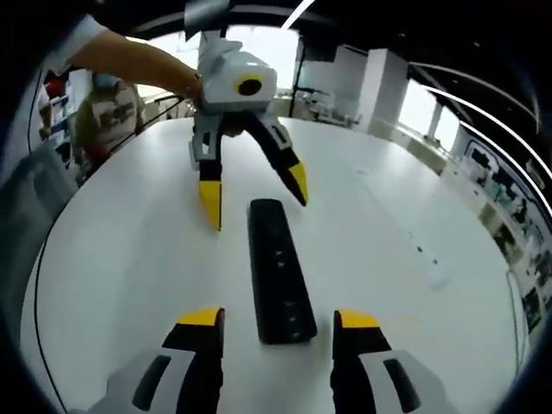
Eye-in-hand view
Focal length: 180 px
Operator: For this image, determine the depth of point (366, 224). (Unit: mm) Return JSON.
Robot: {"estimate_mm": 225}
Operator: Which of the two, point (396, 303) or point (353, 224), is further from the camera? Return JSON.
Robot: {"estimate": "point (353, 224)"}
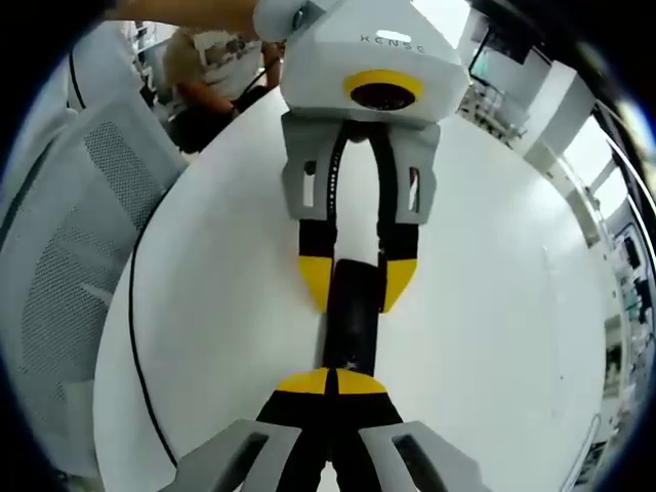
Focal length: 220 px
Operator: For this image, determine the depth of point (392, 314). (Unit: mm) Return JSON.
Robot: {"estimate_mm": 169}
Operator: Which of the two, point (338, 193) or point (317, 112), is further from the camera? Return JSON.
Robot: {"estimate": "point (338, 193)"}
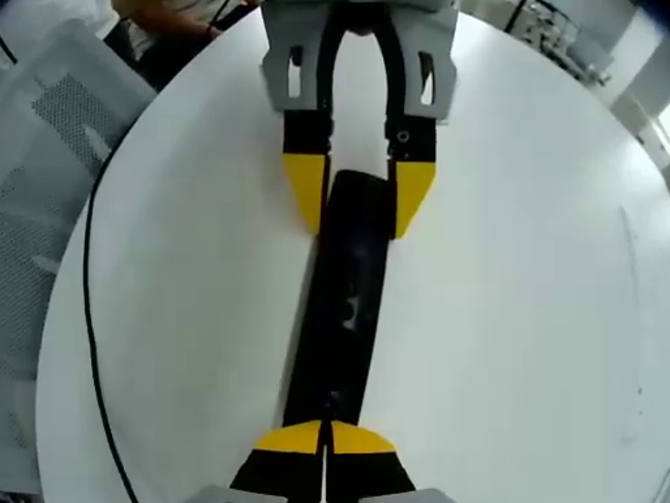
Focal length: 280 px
Operator: For this image, determine the depth of point (477, 80). (Unit: mm) Return JSON.
Robot: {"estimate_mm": 250}
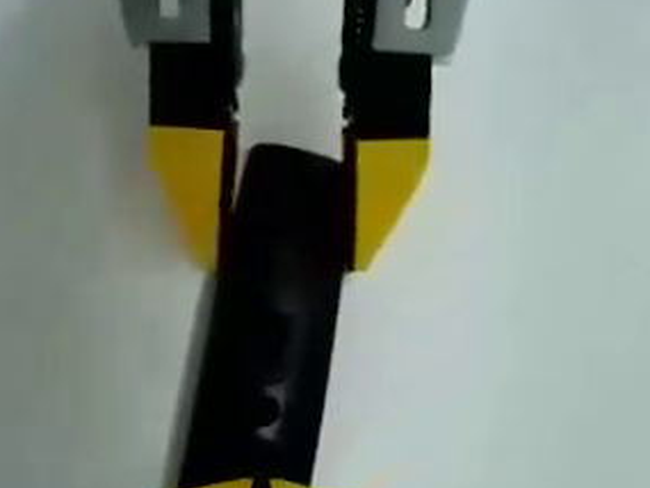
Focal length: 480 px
Operator: For this image, determine the depth of point (142, 397). (Unit: mm) Return JSON.
Robot: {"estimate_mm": 136}
